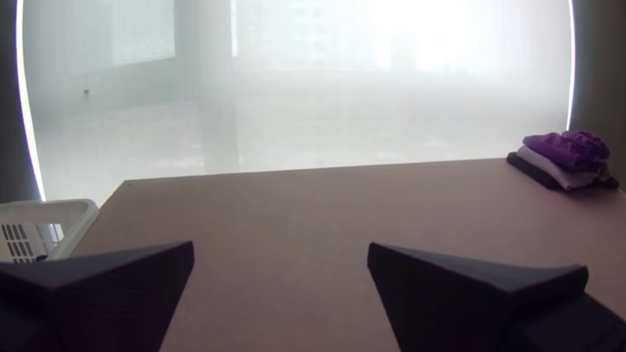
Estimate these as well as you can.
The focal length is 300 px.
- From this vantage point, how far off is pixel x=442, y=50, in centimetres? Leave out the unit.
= 67.8
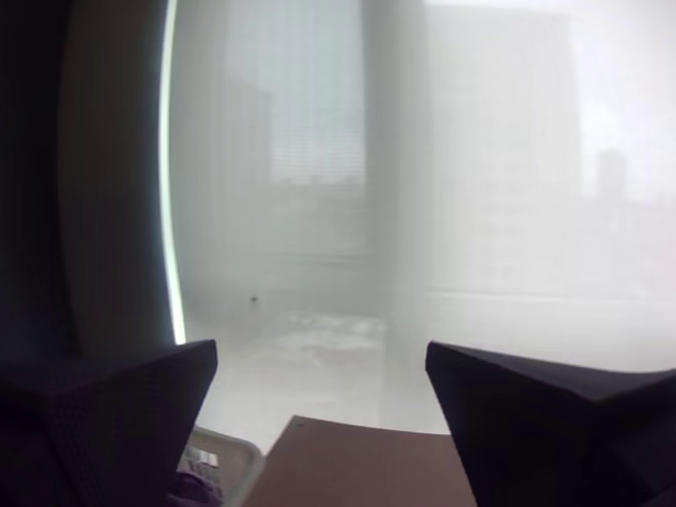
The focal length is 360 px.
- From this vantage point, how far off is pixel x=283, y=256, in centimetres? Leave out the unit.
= 70.3
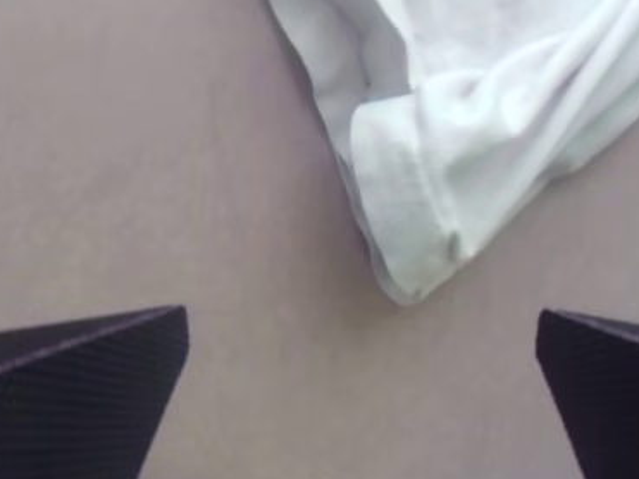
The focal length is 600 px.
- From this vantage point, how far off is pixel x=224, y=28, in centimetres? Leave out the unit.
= 16.9
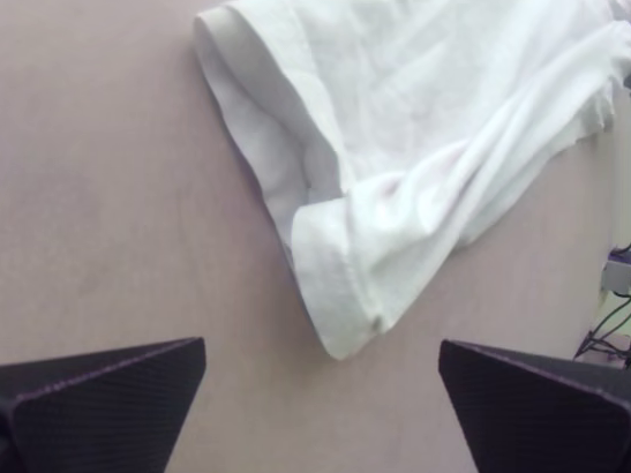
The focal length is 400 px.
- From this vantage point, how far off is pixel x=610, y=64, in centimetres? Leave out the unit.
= 34.0
